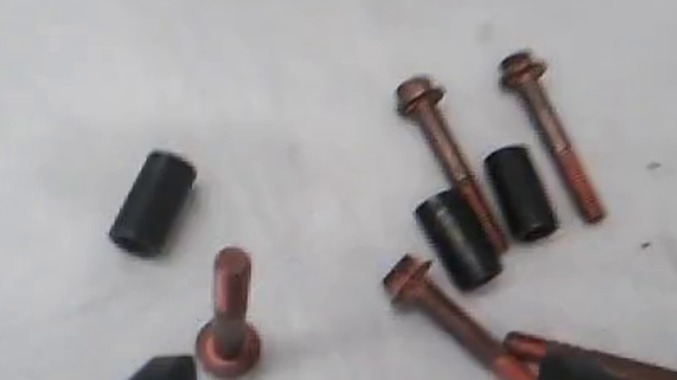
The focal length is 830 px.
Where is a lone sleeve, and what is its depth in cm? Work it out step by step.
Pixel: (154, 202)
Edges: (130, 253), (179, 155)
Size in pixels = sqrt((179 - 130)^2 + (253 - 155)^2) = 110 px
Actual size: about 3.6 cm
Distance = focal length * actual size / size in pixels = 830 * 3.6 / 110 = 27.2 cm
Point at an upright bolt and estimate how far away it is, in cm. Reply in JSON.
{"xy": [229, 315], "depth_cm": 22.9}
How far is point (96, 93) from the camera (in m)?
0.301
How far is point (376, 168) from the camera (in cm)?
30.8
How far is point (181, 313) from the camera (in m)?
0.268
